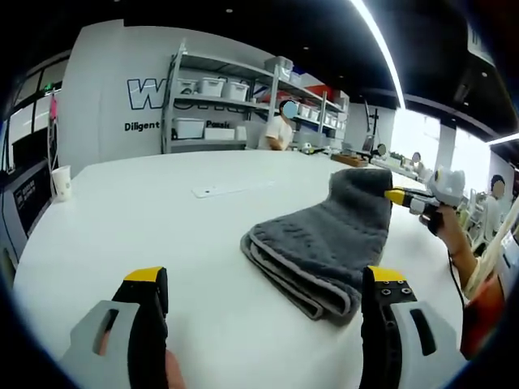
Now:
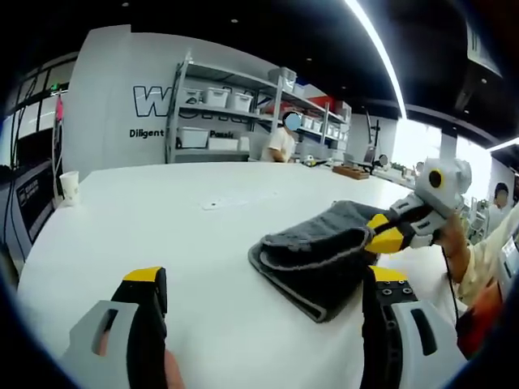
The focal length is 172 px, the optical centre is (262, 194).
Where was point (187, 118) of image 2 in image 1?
[183, 109]
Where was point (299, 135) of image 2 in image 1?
[296, 124]
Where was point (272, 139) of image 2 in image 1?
[269, 128]
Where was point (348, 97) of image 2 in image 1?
[346, 86]
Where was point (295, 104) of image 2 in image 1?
[292, 93]
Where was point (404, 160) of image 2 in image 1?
[402, 150]
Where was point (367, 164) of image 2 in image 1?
[366, 152]
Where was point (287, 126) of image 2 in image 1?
[284, 114]
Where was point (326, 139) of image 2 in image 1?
[324, 128]
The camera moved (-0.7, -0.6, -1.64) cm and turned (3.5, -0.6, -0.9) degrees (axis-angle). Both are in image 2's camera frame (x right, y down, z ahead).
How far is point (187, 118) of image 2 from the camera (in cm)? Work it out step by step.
In image 1: (183, 109)
Lens distortion: too large to triangulate
Depth by eye ~ 226.8 cm
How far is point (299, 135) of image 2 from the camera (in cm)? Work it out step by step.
In image 1: (296, 124)
Lens distortion: small
With the camera's turn undone = (296, 124) rotated by (-3.5, 0.6, 0.9) degrees = (298, 136)
Shift in x = 298 - 299 = -1 px, too small to triangulate
Depth by eye ~ 402.7 cm
